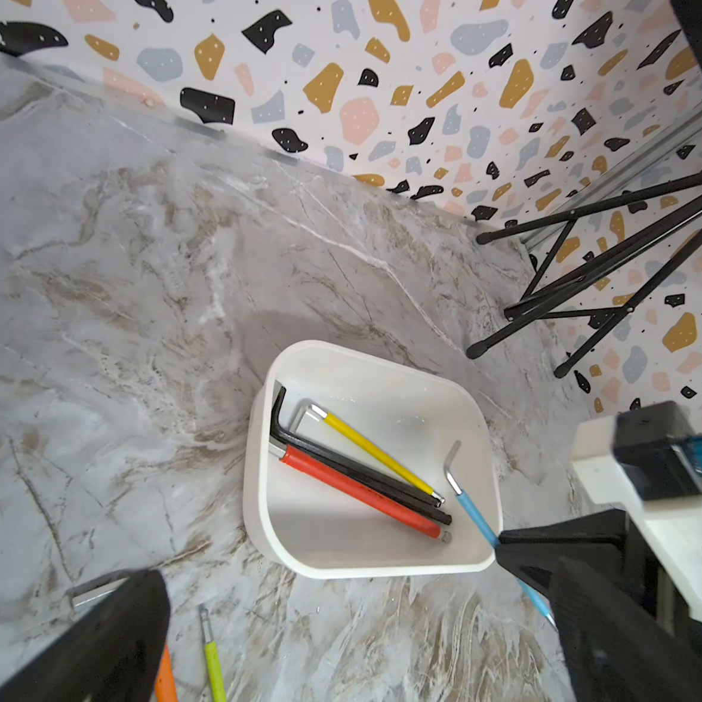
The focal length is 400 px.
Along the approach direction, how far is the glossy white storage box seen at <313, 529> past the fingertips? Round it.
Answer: 17 cm from the fingertips.
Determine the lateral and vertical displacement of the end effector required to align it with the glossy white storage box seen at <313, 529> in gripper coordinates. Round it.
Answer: To line the gripper up with the glossy white storage box seen at <313, 529> in its own frame, it should move 4 cm left and 18 cm down.
